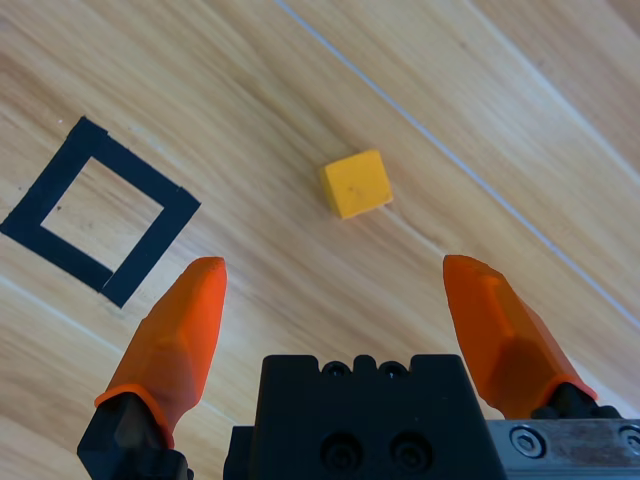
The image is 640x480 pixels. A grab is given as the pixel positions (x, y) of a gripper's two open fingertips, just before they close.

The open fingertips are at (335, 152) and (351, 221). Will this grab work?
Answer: Yes

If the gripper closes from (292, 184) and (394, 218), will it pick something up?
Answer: Yes

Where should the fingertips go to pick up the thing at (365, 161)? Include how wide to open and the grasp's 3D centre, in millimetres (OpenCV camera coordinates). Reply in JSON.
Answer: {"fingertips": [[341, 149], [358, 219]], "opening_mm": 55, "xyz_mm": [23, -49, 304]}

